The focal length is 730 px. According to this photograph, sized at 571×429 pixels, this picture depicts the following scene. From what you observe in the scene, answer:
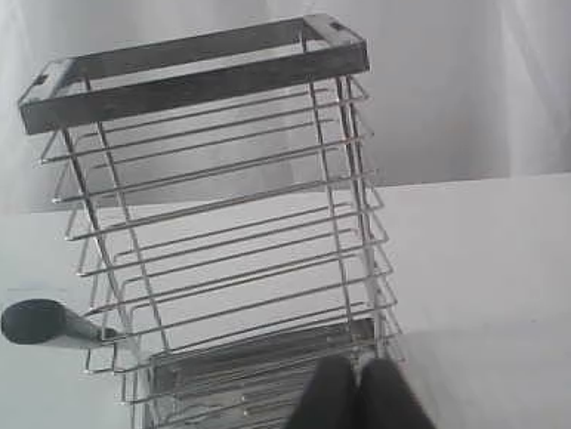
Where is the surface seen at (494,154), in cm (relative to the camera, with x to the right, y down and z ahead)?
(25.0, -7.2, 85.3)

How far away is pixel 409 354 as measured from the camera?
1.649ft

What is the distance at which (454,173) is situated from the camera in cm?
86.8

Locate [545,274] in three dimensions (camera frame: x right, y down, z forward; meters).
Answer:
(0.212, 0.049, 0.581)

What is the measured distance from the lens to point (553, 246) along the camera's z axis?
2.041 ft

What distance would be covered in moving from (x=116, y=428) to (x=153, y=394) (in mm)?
29

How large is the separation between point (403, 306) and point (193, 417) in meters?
0.192

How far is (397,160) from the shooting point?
0.867 m

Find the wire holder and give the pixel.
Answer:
(219, 237)

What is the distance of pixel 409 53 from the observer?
0.820 m

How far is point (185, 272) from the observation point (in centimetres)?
66.0

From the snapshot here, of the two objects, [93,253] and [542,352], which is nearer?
[542,352]

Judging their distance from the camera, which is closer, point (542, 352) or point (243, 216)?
point (542, 352)

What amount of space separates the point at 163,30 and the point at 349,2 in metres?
0.211

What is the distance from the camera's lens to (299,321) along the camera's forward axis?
0.558m

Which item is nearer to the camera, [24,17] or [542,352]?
[542,352]

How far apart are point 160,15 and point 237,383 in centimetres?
49.1

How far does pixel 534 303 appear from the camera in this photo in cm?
54.3
